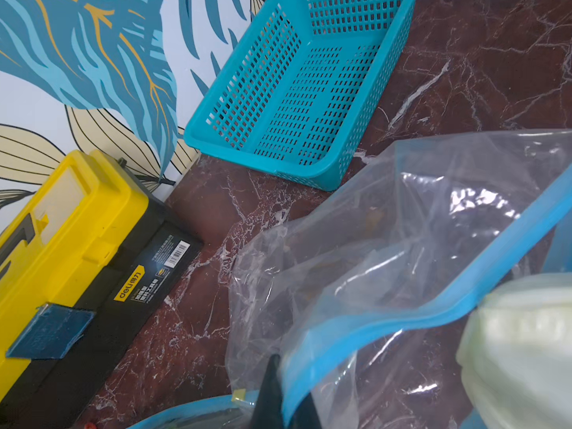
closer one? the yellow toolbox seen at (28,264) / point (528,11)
yellow toolbox seen at (28,264)

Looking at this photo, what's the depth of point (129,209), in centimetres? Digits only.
30.8

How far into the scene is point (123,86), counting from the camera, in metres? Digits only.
0.448

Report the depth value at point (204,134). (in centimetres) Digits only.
41.9

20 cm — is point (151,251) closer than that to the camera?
No.

